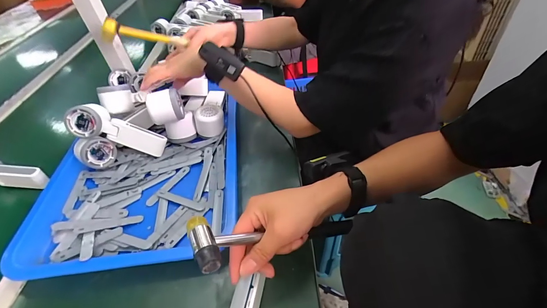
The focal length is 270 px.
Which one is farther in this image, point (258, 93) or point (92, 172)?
point (92, 172)

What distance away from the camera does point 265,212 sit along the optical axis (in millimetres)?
307

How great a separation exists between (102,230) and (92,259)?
0.226 feet

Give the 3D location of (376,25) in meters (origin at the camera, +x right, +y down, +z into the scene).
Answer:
(0.156, -0.194, 0.404)

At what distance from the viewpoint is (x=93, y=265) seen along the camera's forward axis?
35.1 centimetres

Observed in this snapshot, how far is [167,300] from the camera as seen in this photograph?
0.352 m

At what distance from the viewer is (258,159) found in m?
0.531

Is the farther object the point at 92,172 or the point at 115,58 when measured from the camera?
the point at 115,58

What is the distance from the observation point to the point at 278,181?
480 mm

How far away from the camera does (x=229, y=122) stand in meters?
0.528

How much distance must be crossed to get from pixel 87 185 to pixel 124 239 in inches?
6.60

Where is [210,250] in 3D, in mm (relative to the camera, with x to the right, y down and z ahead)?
(-60, 92, 254)

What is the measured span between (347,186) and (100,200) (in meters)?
0.407

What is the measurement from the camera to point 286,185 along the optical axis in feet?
1.558

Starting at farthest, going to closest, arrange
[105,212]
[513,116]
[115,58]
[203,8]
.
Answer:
[203,8] > [115,58] > [105,212] > [513,116]

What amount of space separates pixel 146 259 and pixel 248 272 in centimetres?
14.6

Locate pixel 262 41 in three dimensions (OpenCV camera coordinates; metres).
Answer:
(-0.031, -0.310, 0.740)

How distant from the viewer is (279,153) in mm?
543

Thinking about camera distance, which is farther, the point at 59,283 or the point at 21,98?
the point at 21,98

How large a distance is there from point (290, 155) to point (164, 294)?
1.013 feet

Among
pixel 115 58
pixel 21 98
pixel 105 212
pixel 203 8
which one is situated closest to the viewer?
pixel 105 212

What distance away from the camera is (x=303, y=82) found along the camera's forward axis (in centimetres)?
134.6

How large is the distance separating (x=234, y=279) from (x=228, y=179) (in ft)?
0.668
